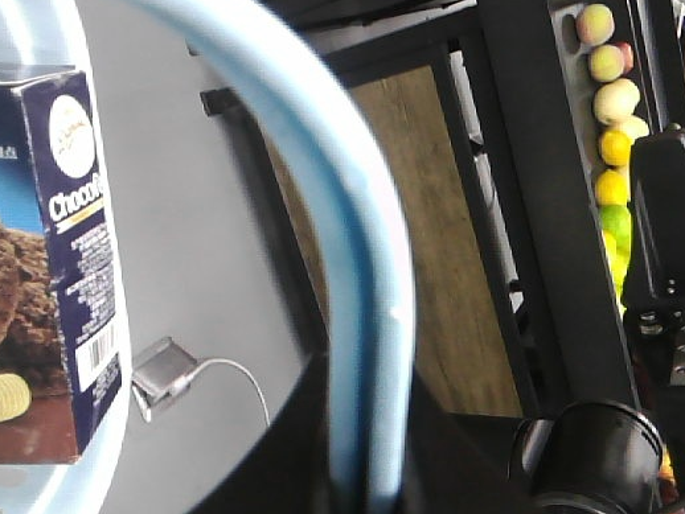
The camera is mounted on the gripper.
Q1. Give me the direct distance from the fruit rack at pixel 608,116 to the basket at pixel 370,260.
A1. about 55 in

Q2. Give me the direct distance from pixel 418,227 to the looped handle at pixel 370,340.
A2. about 46 in

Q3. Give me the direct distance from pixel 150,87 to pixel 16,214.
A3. about 45 in

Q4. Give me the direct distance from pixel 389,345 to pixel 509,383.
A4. about 48 in

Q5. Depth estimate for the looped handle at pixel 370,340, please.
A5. about 3 in

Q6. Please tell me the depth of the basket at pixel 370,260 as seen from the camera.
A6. about 3 in

